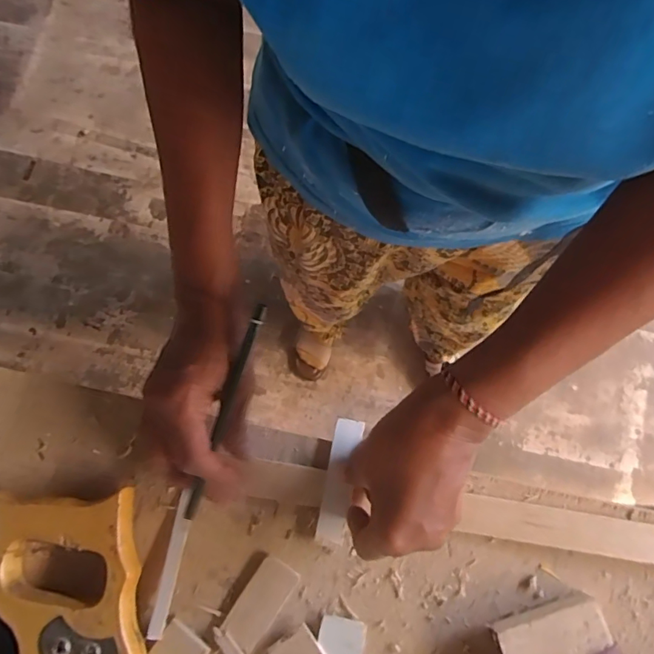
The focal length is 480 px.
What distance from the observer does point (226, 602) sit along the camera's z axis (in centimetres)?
31.9

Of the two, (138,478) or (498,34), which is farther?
(138,478)

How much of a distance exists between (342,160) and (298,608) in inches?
12.34

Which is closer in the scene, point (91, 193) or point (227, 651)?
point (227, 651)

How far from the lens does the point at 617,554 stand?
32.2 centimetres

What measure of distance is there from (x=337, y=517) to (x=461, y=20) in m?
0.29

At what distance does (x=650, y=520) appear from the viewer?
0.33 metres

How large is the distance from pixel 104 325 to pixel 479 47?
1.20m

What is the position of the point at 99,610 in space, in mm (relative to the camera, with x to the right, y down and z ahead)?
(-140, 174, 292)

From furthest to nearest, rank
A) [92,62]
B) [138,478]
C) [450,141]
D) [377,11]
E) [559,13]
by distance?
1. [92,62]
2. [138,478]
3. [450,141]
4. [377,11]
5. [559,13]

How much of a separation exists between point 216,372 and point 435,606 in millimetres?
214

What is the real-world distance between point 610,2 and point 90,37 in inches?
65.07

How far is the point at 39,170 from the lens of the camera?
51.91 inches

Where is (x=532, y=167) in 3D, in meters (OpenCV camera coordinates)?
(0.093, -0.072, 0.214)

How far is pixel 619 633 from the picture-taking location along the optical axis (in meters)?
0.31

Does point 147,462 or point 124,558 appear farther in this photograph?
point 147,462

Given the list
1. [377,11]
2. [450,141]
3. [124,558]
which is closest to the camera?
[377,11]

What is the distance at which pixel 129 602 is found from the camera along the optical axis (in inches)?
11.70

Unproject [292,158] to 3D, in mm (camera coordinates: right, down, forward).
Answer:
(-29, -143, 401)

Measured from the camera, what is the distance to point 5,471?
33.7 cm

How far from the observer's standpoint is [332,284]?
0.61 metres

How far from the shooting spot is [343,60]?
0.20 m

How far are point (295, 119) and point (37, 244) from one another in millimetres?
1166
